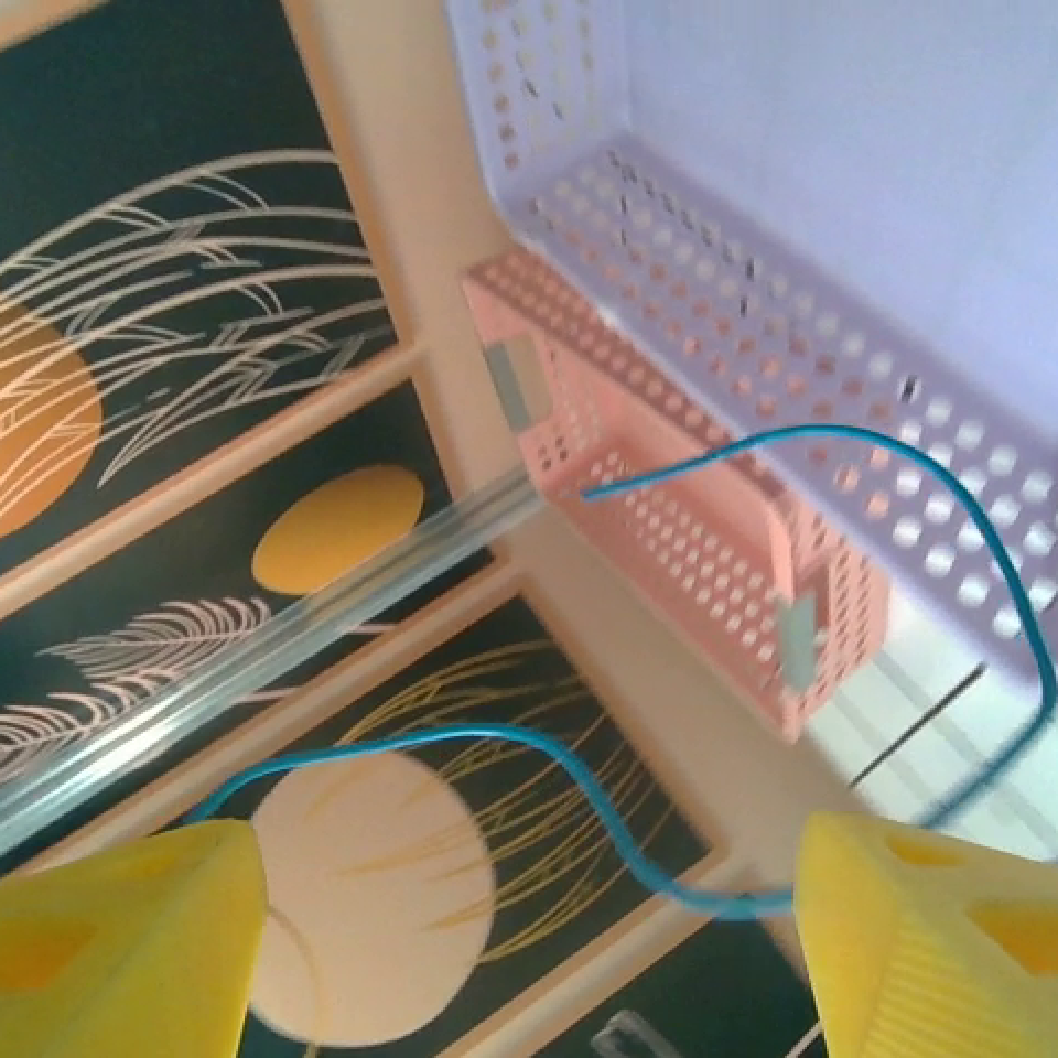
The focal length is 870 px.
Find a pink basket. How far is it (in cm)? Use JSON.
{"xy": [721, 545], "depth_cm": 59.7}
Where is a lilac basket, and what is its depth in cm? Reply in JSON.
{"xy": [814, 203], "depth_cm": 35.0}
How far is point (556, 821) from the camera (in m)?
0.79
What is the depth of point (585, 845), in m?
0.78
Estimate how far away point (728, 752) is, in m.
0.80
